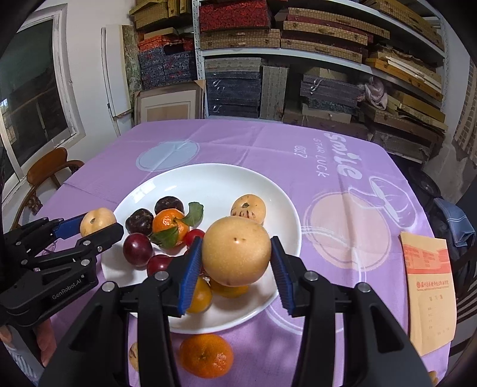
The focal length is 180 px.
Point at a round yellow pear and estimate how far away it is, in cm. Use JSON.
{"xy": [235, 243], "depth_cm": 9.9}
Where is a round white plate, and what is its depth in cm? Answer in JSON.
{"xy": [216, 186], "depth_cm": 29.9}
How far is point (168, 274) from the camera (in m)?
0.073
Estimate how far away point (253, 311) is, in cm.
13.5
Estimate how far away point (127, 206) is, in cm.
24.8
